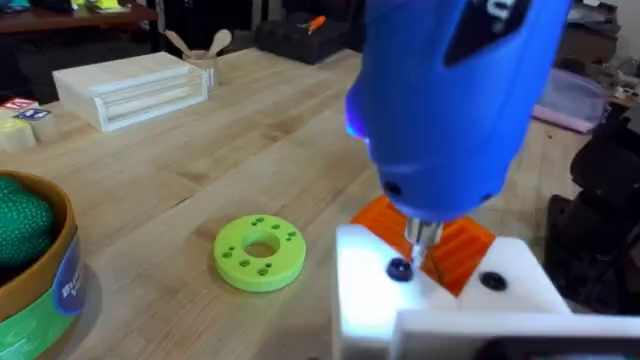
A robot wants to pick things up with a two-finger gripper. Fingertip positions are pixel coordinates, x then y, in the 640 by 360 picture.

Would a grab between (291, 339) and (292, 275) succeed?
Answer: No

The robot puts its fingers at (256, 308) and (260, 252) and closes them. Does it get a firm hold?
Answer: Yes

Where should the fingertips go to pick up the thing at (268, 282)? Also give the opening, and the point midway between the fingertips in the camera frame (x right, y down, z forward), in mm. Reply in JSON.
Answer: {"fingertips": [[203, 253], [258, 255]], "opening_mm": 54, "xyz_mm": [-86, 71, 367]}

